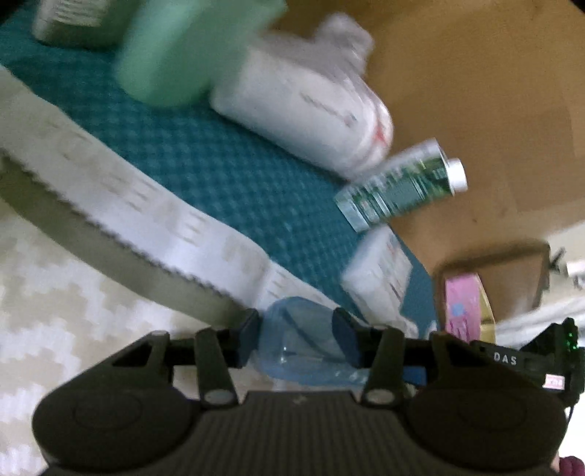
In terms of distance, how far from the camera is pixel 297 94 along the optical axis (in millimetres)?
141

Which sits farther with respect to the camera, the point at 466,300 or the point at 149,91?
the point at 466,300

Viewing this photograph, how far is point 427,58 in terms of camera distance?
0.19 metres

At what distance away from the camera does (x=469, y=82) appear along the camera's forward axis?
20.0cm

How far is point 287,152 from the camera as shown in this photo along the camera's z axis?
176 millimetres

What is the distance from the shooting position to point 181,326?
0.305 feet

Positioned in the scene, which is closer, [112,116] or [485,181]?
[112,116]

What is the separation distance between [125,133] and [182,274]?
66mm

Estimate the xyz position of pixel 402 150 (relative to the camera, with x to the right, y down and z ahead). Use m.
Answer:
(0.121, -0.119, 0.291)

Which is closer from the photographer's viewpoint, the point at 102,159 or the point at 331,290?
the point at 102,159

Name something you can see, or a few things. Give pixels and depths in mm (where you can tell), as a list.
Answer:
- clear blue plastic bag [304,344]
- teal cloth [219,176]: 126 mm

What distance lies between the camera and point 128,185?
3.44 inches

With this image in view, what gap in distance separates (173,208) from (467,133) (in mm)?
317

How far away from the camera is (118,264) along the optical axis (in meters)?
0.08

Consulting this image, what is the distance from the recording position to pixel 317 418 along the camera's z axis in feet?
0.17

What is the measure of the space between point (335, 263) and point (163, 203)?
0.12 m

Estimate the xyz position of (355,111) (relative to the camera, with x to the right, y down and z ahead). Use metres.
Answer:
(0.037, -0.094, 0.164)

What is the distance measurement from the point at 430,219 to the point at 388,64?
0.25m
